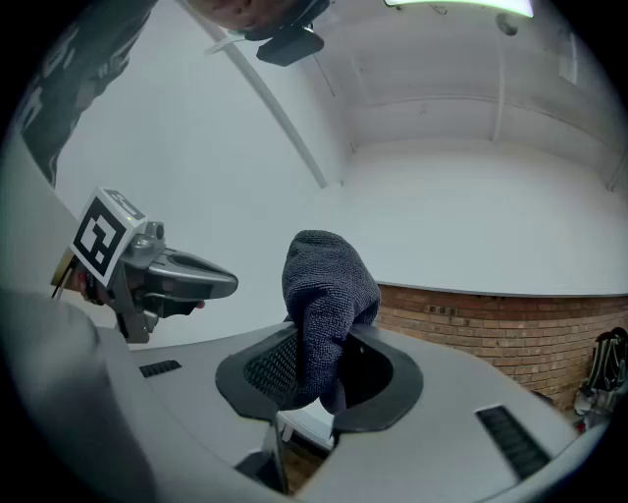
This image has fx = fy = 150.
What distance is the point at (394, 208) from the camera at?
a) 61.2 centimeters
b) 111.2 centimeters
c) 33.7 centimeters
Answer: b
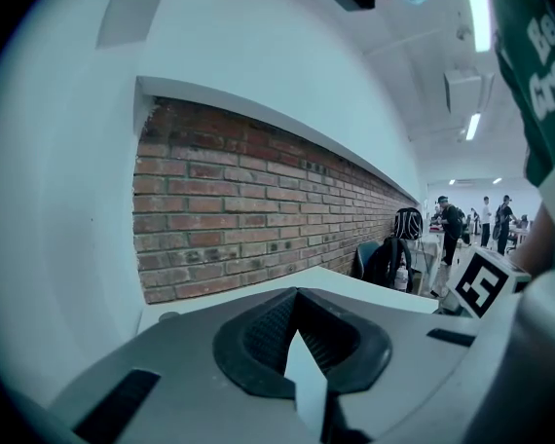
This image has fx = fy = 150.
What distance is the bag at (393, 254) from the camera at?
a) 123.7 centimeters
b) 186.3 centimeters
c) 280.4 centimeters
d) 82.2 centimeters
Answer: d
